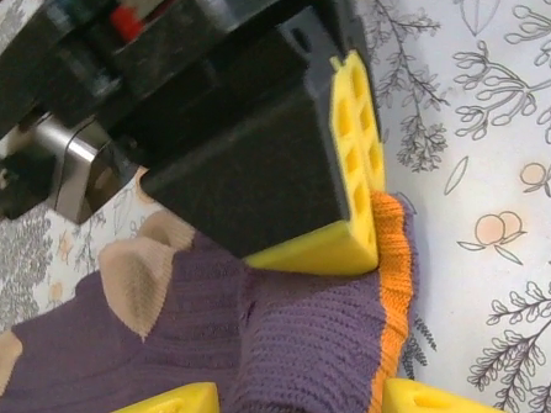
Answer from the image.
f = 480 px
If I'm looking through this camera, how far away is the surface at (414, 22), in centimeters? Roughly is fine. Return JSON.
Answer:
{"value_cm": 19}
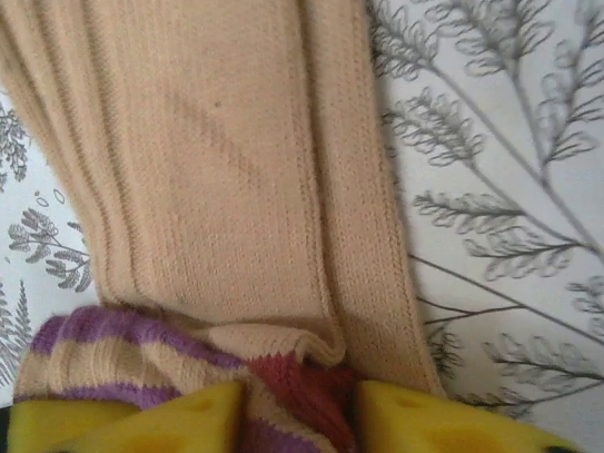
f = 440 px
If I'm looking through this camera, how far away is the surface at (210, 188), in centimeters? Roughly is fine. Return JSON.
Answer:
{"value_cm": 9}
